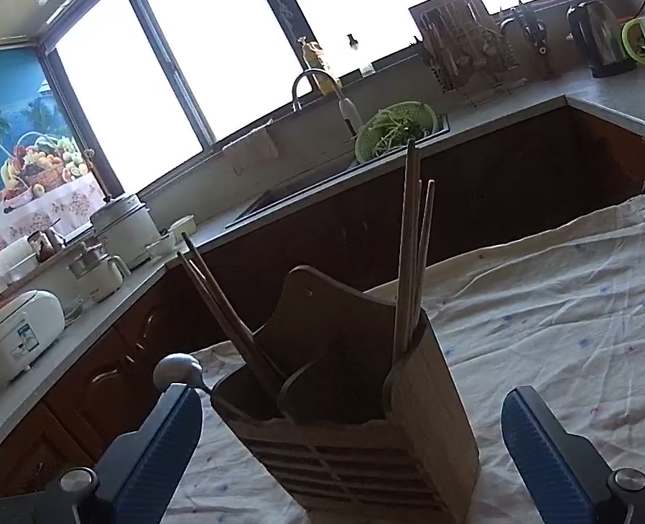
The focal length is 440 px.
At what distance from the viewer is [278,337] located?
316 millimetres

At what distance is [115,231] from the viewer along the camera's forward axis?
174.4 cm

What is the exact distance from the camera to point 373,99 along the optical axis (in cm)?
165.3

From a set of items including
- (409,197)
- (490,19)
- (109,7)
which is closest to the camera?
(409,197)

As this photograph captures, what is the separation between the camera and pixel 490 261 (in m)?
0.507

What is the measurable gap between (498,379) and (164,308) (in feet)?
4.359

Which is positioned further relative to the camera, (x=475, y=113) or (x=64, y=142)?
(x=64, y=142)

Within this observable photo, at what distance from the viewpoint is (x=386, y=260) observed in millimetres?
1352

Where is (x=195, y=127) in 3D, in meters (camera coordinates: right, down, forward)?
(-0.642, -0.669, 2.082)

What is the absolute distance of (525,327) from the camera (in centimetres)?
40.0

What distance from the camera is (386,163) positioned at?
1.208 meters

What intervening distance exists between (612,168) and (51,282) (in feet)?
6.497

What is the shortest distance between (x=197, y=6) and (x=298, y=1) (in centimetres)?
52.6

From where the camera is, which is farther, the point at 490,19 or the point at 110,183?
the point at 110,183

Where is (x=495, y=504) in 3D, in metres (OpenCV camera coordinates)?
(0.115, 0.165, 0.250)

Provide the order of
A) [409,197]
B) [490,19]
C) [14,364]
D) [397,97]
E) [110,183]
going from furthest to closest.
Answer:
[110,183] > [397,97] > [490,19] > [14,364] > [409,197]

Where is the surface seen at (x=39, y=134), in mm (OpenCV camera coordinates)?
(-1490, -666, 1910)

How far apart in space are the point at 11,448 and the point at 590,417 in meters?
1.141

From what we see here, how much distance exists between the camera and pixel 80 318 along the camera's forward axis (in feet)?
4.716

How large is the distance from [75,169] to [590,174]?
234.5 cm

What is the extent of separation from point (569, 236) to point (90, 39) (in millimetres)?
2523

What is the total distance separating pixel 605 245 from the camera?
427 mm
